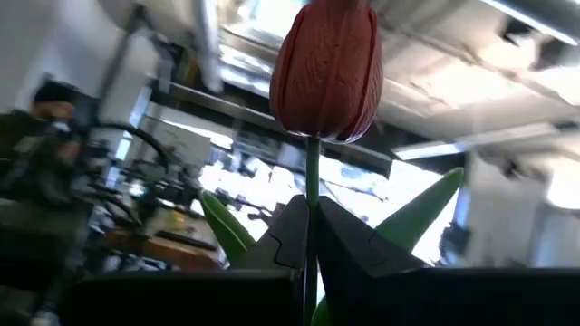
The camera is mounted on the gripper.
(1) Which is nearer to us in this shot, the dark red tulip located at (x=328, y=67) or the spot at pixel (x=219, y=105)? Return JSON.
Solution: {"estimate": "dark red tulip located at (x=328, y=67)"}
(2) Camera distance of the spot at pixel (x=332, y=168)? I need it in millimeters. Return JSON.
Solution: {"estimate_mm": 4304}
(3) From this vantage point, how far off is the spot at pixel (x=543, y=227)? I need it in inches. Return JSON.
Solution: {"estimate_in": 127.7}
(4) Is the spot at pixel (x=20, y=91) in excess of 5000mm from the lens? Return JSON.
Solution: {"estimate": false}
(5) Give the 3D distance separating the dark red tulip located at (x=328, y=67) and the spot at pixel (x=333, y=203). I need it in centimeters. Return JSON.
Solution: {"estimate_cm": 4.4}
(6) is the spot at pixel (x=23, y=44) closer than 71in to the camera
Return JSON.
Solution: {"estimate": false}
